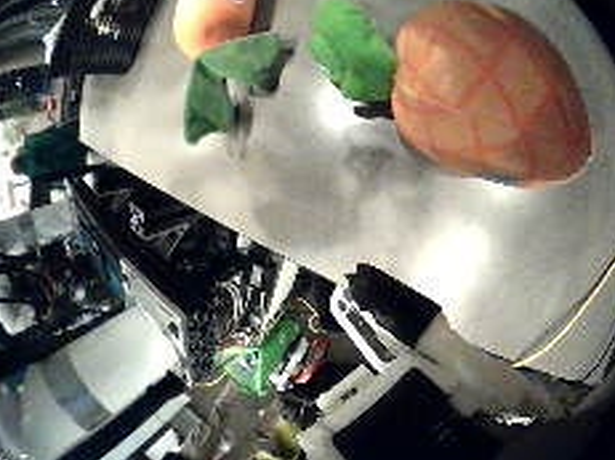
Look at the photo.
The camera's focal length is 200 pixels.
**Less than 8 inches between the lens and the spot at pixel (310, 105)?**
yep

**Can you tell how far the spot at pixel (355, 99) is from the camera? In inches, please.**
It's 3.9 inches away.

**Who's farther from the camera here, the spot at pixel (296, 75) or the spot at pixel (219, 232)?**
My answer is the spot at pixel (219, 232).

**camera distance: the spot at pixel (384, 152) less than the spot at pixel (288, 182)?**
yep

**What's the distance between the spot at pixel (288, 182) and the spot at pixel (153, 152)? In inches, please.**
It comes to 7.9 inches.

